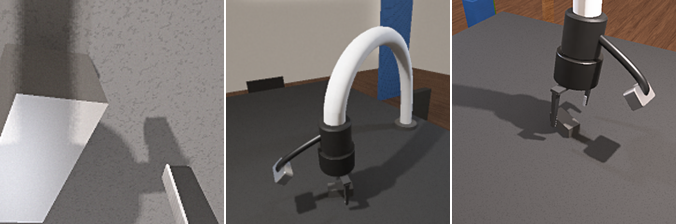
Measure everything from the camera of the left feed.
What's the depth to the block at [31, 133]? Reply in plain English.
The picture puts the block at [31, 133] at a depth of 141 millimetres.
Camera distance of point [29, 136]? Reply in plain English.
The picture puts point [29, 136] at a depth of 142 millimetres.
How far does the camera sit from point [3, 165]? Reply in plain English.
Point [3, 165] lies at roughly 148 millimetres from the camera.
What's the camera's distance to point [88, 46]? Reply in plain English.
The z-distance from the camera to point [88, 46] is 154 millimetres.
Tell me how far into the scene point [178, 135] sits, measured from the camera. Reply in plain English.
Point [178, 135] appears at a camera distance of 202 millimetres.
